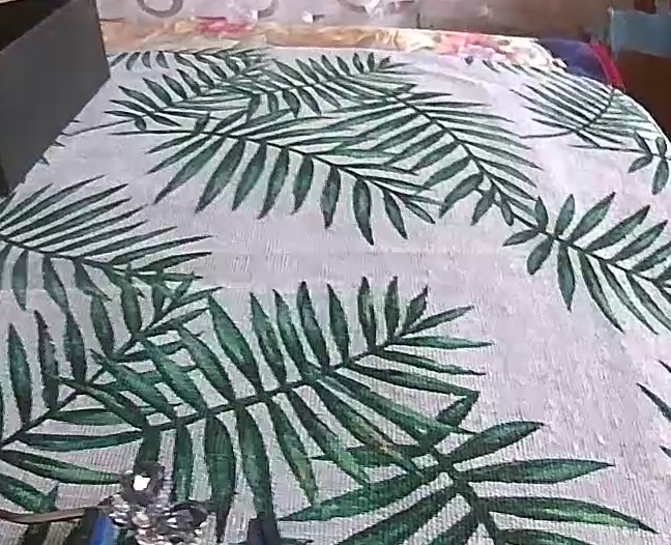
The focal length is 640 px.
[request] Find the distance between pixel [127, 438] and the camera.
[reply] 14.5 centimeters.
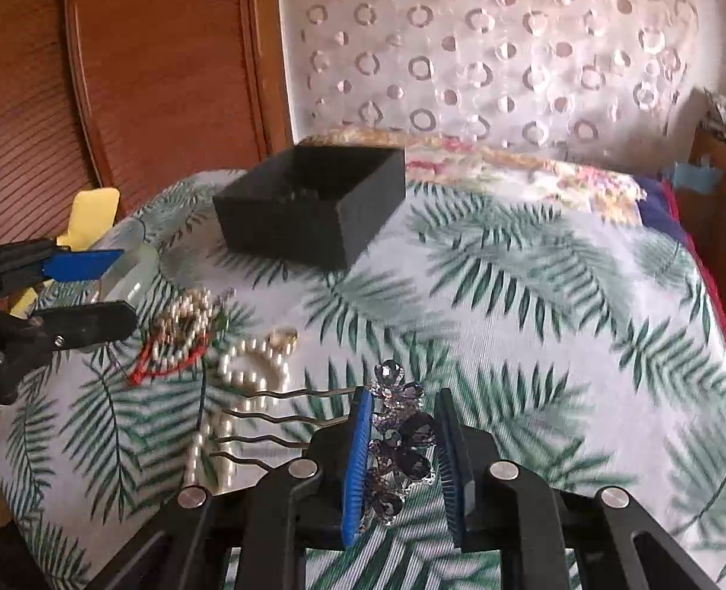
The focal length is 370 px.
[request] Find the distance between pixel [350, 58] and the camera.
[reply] 186.9 centimeters.
